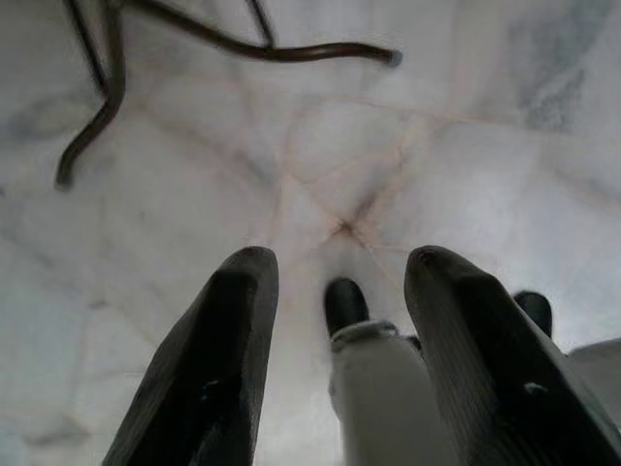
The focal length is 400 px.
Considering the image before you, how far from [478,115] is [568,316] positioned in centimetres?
37.2

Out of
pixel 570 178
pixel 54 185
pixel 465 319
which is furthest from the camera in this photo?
pixel 54 185

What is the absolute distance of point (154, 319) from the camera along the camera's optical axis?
702 millimetres

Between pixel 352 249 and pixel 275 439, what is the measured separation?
35.3 cm

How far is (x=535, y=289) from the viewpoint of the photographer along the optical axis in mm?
662

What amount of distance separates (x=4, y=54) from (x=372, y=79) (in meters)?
0.827

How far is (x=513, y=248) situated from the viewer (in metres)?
0.666

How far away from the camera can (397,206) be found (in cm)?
67.8

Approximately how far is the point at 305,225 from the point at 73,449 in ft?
1.927

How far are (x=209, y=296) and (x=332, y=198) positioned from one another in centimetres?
62.0

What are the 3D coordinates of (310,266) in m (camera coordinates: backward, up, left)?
(-0.683, -0.059, 0.009)

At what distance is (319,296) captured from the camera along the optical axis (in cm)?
68.0

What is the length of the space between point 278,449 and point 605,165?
2.429ft

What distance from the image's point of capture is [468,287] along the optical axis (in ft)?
0.240

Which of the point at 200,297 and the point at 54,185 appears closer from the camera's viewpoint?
the point at 200,297

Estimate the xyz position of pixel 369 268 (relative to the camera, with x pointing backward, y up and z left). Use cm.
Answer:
(-67.7, -6.2, -9.2)

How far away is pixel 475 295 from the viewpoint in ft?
0.232

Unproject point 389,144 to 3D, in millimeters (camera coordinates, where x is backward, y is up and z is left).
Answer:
(-683, 153, -129)

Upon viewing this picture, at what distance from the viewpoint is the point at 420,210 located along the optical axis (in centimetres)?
67.6

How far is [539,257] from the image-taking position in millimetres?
663

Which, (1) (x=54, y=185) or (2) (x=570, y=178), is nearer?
(2) (x=570, y=178)

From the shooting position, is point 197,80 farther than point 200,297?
Yes

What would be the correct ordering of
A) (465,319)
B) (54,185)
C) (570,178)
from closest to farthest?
(465,319) → (570,178) → (54,185)
